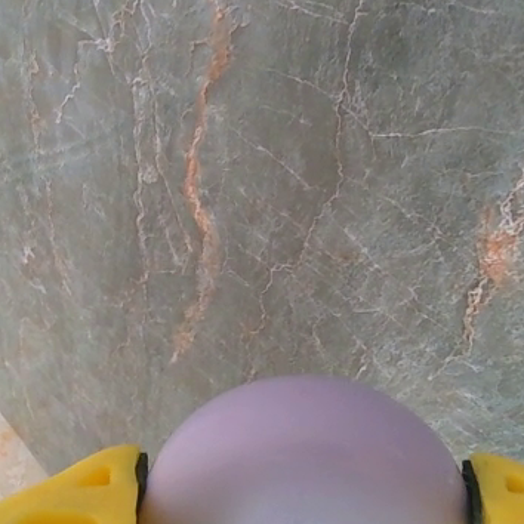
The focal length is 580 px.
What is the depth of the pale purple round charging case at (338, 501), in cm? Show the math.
Real size ≈ 4.2 cm
Opposite edges: (144, 501), (465, 501)
Size in the image = 465 − 144 = 321 px
Distance = focal length × real size / size in the image = 580 × 4.2 / 321 = 7.6 cm
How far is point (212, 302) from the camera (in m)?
0.237
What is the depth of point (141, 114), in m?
0.208
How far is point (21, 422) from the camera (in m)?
0.514
